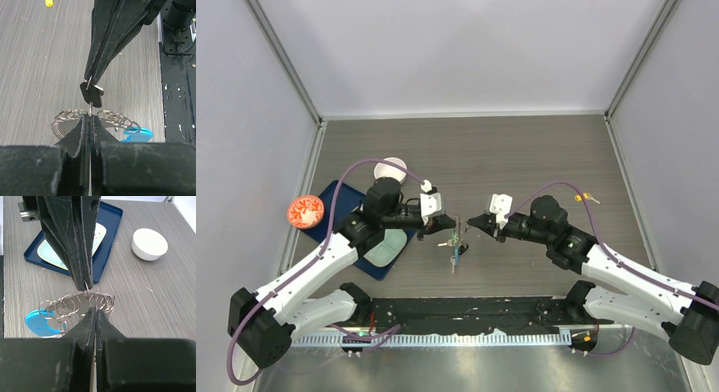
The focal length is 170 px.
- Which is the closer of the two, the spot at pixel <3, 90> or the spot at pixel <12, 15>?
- The spot at pixel <3, 90>
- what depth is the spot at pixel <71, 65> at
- Approximately 16.3 inches
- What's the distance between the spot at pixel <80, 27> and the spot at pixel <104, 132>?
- Approximately 16.8 inches
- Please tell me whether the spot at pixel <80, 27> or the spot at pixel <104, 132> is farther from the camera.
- The spot at pixel <80, 27>
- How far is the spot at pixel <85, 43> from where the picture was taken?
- Approximately 17.3 inches
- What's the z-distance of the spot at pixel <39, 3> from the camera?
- Approximately 20.1 inches
